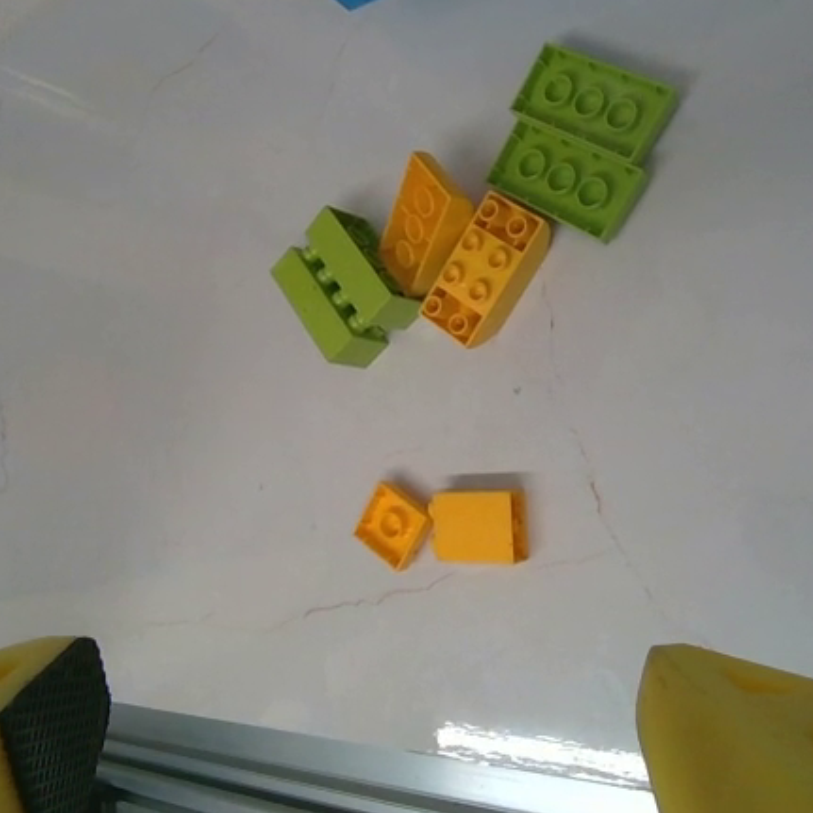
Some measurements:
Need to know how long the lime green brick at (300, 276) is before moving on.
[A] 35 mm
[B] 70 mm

B

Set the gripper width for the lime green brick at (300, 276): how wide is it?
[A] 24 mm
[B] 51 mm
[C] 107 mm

A

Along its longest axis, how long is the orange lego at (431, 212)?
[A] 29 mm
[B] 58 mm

B

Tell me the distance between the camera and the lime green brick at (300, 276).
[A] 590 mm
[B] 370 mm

B

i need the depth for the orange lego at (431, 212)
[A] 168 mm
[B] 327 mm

B

